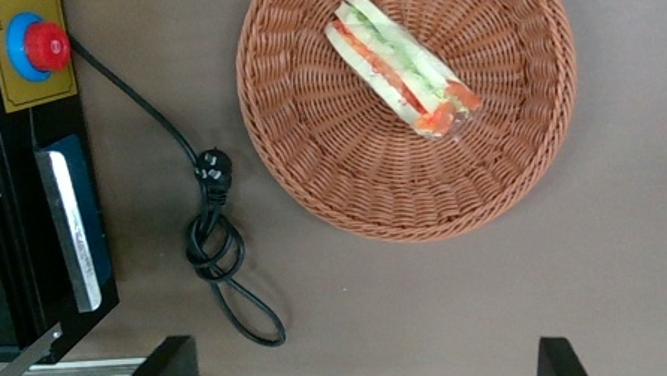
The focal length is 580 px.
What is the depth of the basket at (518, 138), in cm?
49.9
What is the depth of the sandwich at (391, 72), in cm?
44.4
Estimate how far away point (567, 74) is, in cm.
49.2
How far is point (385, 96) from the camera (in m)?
0.454
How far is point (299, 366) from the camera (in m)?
0.650
